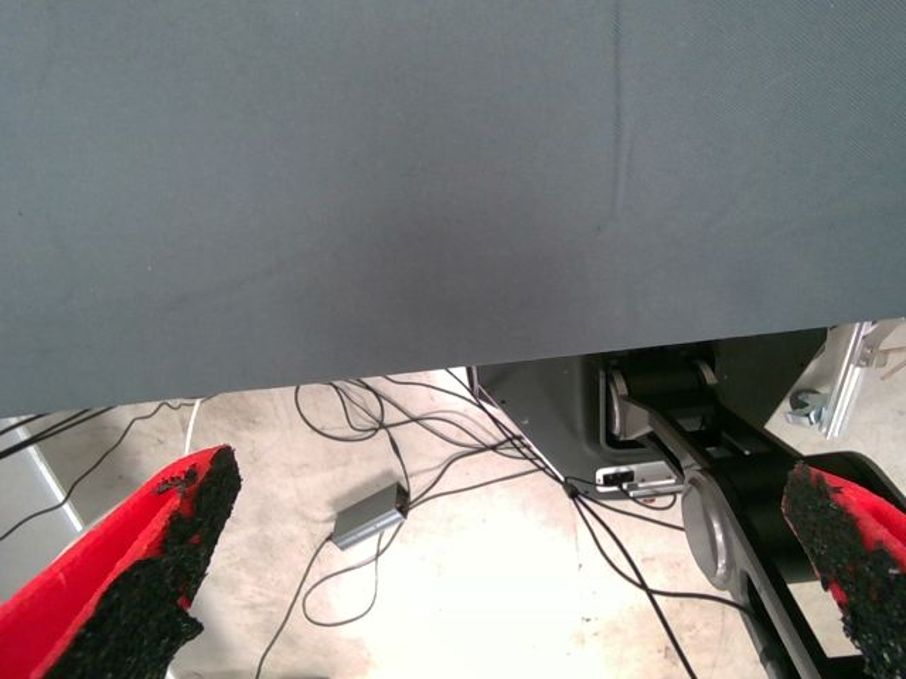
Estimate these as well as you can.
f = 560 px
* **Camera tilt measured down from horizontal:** 62°
